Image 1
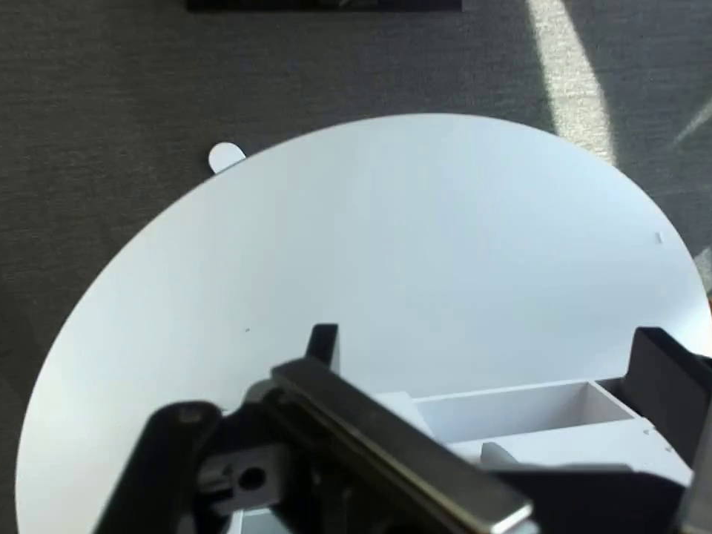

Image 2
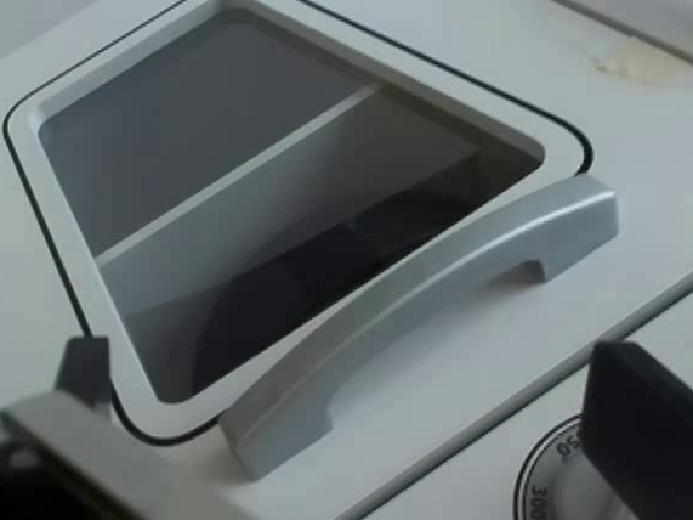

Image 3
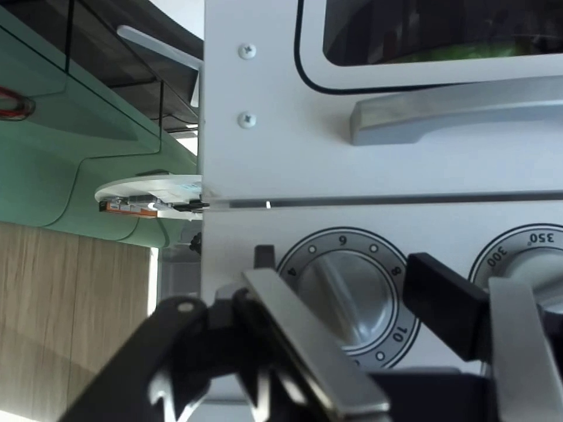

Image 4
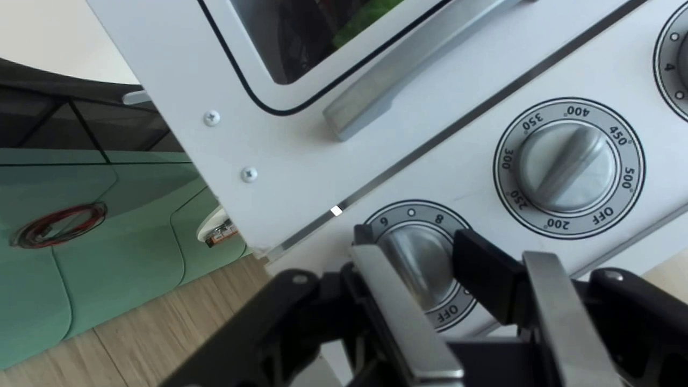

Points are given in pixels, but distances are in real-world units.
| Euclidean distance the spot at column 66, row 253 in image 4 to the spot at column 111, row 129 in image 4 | 25 inches |
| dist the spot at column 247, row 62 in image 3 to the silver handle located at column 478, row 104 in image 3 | 4 inches |
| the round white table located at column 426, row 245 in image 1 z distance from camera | 26 inches |
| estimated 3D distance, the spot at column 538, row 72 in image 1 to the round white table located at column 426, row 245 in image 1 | 34 inches |
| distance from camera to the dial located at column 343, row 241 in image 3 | 7 inches |
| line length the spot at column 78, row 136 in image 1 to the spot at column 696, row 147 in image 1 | 61 inches |
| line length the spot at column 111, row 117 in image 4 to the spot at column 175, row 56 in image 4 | 79 inches |
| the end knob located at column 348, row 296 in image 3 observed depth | 6 inches |
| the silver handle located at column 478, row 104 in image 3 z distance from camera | 6 inches |
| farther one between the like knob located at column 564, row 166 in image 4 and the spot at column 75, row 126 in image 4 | the spot at column 75, row 126 in image 4 |
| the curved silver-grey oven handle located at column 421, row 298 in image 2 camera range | 9 inches |
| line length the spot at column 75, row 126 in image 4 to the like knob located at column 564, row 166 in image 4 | 77 inches |
